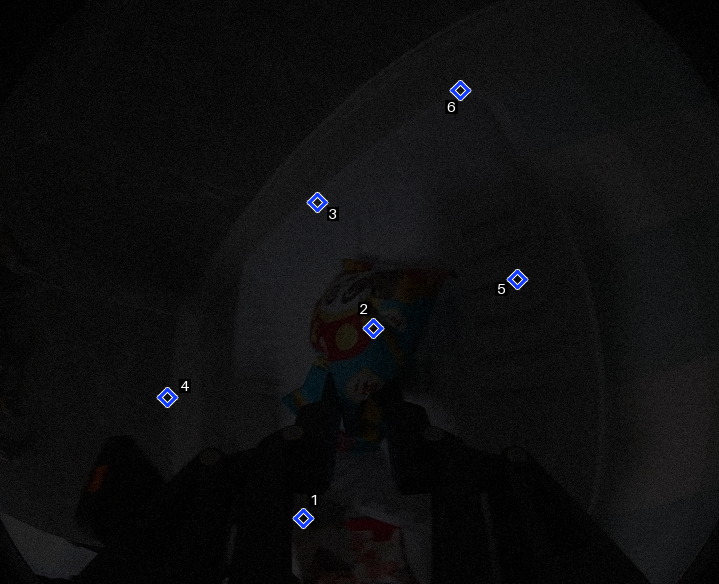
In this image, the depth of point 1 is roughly 0.161 metres.
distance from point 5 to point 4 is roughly 0.653 metres
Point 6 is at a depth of 0.100 metres.
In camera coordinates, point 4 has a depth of 0.472 metres.
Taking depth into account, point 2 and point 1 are 0.171 metres apart.
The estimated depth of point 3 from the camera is 0.188 metres.
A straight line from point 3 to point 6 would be 0.125 metres long.
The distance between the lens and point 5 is 0.101 metres.
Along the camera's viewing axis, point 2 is 0.105 metres out.
